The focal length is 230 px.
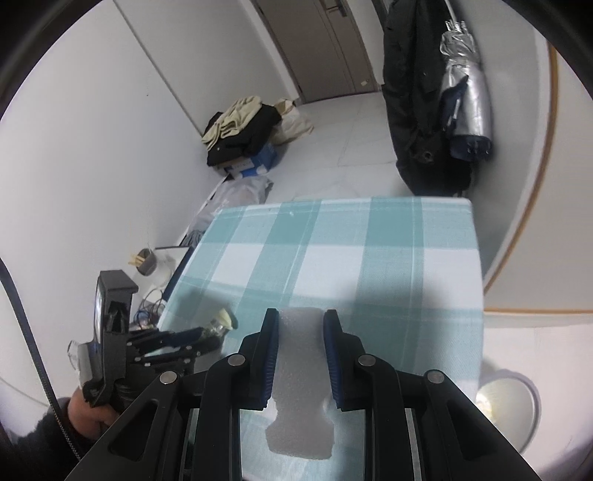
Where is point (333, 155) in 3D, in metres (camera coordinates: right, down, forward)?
(0.179, -0.571, 1.204)

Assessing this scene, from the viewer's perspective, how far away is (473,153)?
236mm

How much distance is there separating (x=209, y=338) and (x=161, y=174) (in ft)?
3.59

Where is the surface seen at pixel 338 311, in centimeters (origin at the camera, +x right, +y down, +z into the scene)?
(3.8, 5.7, 23.0)

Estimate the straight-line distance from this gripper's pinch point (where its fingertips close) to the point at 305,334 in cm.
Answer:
1.9

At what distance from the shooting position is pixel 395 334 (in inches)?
7.61

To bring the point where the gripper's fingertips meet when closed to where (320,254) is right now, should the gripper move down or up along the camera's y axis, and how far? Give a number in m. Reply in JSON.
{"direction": "up", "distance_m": 0.039}

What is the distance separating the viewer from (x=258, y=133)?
107.0cm

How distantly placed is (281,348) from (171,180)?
124.5cm

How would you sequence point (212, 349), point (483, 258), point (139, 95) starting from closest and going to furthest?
point (212, 349)
point (483, 258)
point (139, 95)

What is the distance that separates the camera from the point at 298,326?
0.367 feet

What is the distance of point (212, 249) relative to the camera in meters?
0.37

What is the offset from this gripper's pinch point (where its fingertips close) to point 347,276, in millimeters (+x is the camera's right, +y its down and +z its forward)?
(50, -14, 120)

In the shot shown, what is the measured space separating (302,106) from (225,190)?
1.60m

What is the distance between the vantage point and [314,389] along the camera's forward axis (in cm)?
9.9

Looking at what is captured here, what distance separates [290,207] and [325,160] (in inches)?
38.61

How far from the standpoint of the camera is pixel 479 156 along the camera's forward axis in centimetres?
23.3

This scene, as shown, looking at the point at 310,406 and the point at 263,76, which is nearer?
the point at 310,406

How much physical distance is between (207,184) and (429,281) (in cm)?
134.6

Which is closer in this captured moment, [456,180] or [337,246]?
[337,246]

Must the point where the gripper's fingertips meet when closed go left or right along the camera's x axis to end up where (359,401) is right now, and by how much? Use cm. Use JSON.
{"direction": "right", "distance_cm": 1.8}

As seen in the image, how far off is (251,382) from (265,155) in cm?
143.0

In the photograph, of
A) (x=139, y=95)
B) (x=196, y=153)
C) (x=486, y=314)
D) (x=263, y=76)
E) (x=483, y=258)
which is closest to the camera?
(x=483, y=258)

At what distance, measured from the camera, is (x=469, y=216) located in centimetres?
22.2

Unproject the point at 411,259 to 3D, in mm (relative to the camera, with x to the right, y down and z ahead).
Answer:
(118, 4, 228)

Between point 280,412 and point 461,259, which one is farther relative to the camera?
point 461,259

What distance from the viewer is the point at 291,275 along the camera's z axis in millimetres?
280
